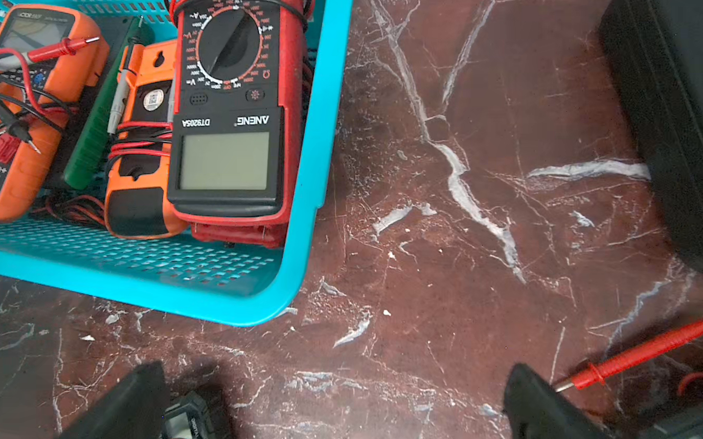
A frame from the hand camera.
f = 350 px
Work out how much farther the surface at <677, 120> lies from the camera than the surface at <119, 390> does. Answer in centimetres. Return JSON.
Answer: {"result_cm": 13.8}
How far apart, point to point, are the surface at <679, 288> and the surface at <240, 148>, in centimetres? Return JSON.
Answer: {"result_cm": 29.7}
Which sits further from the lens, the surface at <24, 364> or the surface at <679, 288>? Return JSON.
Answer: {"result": "surface at <24, 364>"}
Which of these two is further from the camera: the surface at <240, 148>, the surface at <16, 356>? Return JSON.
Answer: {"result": "surface at <16, 356>"}
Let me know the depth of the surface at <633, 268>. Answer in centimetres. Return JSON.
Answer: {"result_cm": 25.7}
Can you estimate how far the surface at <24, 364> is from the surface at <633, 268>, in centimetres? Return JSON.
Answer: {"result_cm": 50.2}
